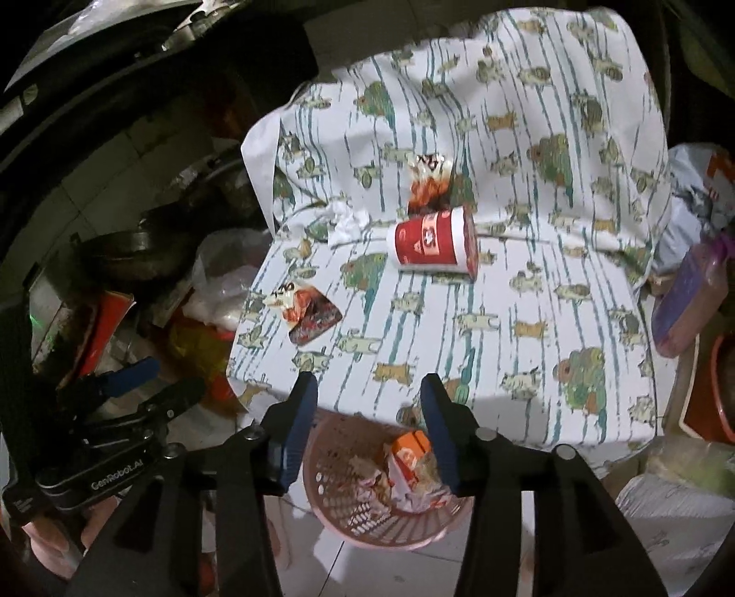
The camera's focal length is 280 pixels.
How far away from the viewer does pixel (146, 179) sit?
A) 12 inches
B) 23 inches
B
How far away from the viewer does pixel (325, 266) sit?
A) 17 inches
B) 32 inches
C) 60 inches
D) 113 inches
A
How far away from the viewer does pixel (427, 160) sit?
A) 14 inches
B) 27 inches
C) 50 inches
A
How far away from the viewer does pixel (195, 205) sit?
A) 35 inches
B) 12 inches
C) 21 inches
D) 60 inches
C
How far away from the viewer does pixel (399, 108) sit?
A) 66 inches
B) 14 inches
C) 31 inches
B
